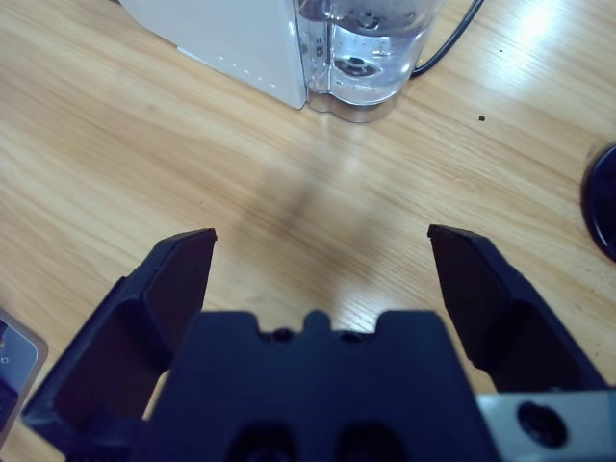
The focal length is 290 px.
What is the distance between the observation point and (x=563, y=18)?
23.8 centimetres

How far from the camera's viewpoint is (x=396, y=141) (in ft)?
0.767

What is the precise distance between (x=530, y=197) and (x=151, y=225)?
0.306 metres

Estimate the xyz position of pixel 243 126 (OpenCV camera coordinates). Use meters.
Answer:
(-0.061, -0.099, 0.240)

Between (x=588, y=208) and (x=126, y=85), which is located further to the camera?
(x=126, y=85)

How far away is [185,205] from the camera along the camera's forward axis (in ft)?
0.770

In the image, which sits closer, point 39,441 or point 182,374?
point 182,374

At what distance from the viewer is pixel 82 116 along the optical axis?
0.246 metres

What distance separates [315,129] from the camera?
23.7 cm

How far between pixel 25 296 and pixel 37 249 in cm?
4.0

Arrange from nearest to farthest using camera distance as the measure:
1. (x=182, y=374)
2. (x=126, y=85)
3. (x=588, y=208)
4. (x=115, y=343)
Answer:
(x=182, y=374), (x=115, y=343), (x=588, y=208), (x=126, y=85)

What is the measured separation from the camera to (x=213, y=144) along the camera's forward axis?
0.784ft

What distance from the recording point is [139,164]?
240 millimetres

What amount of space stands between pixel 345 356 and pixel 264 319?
7.28 inches

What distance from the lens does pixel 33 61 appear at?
0.835ft

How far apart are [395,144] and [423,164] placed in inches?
1.08

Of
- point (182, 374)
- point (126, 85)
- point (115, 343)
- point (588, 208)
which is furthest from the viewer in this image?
point (126, 85)

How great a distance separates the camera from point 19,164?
24.4 centimetres

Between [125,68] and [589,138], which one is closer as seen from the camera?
[589,138]

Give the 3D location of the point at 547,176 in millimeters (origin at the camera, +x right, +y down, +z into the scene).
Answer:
(184, -55, 226)

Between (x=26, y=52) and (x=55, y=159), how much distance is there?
4.79 inches

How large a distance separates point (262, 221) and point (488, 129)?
199 millimetres

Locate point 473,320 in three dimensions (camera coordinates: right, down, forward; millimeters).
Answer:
(49, 23, 89)
